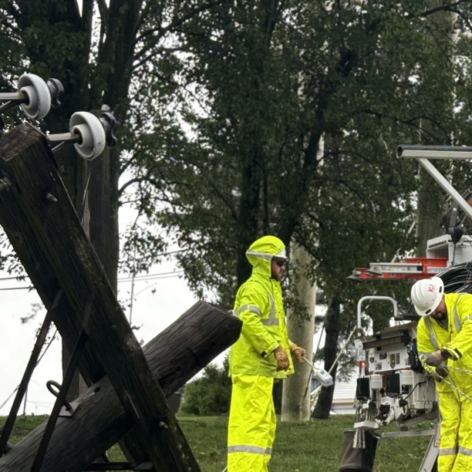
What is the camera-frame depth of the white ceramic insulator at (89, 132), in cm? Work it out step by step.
Edge pixels: (87, 111), (87, 160)
Physical size across the line of sight ≈ 13.4 cm
Size in pixels = 160 − 111 = 49 px
Focal length ≈ 1550 px
Distance from the camera = focal length × physical size ÷ size in pixels = 1550 × 13.4 ÷ 49 = 423.9 cm
